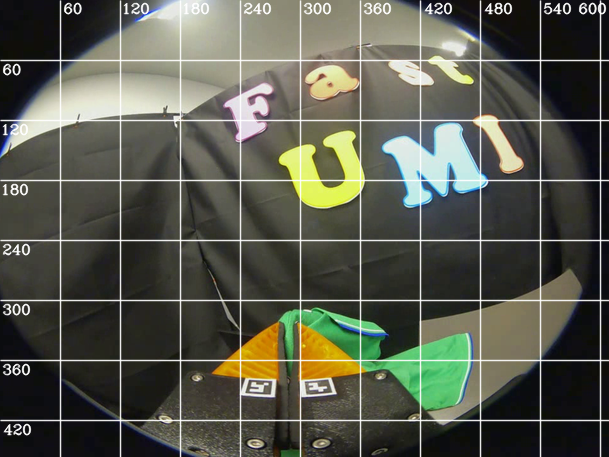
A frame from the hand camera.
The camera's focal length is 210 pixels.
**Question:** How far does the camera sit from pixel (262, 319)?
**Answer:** ~84.4 cm

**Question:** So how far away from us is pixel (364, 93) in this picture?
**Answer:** ~67.0 cm

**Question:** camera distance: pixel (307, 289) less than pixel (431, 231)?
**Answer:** no

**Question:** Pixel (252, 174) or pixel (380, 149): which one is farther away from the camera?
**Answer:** pixel (252, 174)

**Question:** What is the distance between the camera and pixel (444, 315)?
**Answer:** ~68.3 cm

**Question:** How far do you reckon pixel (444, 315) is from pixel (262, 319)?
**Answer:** ~82.7 cm

